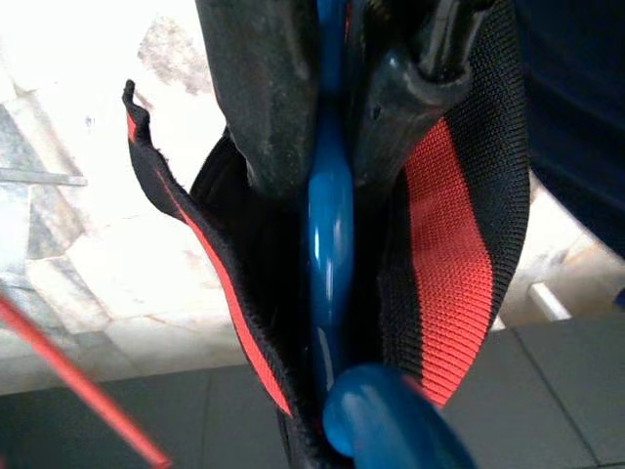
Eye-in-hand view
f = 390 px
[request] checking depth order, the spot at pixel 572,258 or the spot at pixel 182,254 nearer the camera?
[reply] the spot at pixel 182,254
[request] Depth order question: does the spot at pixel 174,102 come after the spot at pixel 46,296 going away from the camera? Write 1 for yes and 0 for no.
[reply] 0
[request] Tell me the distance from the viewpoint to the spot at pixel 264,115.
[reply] 5.8 centimeters
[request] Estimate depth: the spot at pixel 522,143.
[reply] 9.6 centimeters
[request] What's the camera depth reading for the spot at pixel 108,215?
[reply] 93.5 centimeters
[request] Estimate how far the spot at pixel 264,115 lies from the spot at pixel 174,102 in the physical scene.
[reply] 81.6 centimeters
